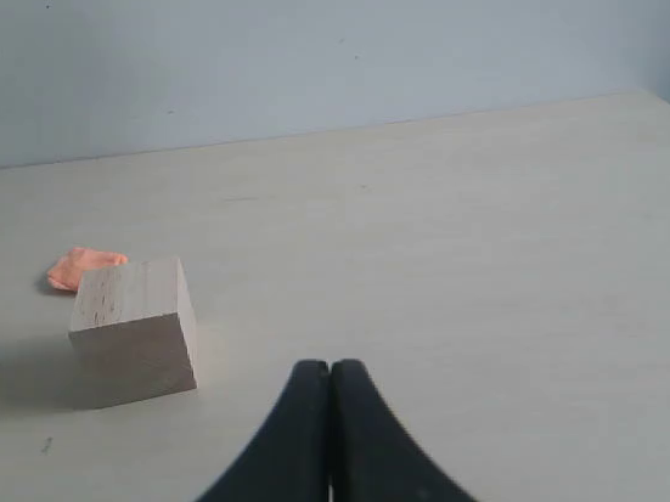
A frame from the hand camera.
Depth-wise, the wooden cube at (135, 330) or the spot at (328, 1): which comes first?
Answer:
The wooden cube at (135, 330).
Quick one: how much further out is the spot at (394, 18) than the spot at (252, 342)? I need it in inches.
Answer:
8.8 inches.
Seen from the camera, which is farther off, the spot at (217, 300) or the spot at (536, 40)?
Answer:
The spot at (536, 40).
